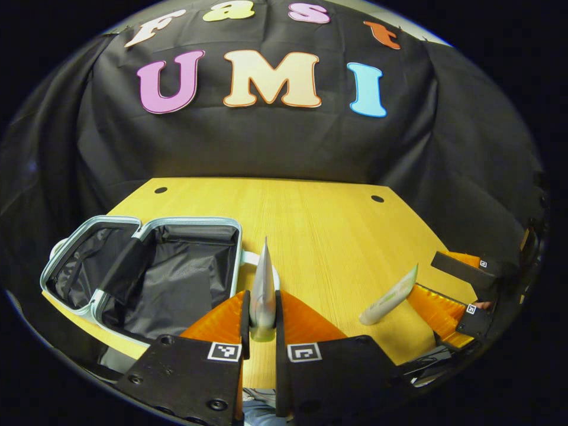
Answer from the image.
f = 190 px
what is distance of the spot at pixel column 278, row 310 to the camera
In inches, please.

4.1 inches

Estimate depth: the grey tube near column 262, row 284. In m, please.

0.103 metres

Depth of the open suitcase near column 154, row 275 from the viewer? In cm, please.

28.4 centimetres

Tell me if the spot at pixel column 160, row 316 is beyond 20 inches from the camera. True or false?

false

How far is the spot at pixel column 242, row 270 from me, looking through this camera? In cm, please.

35.8 centimetres

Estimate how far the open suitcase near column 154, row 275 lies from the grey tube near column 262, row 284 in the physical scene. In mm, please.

310 millimetres

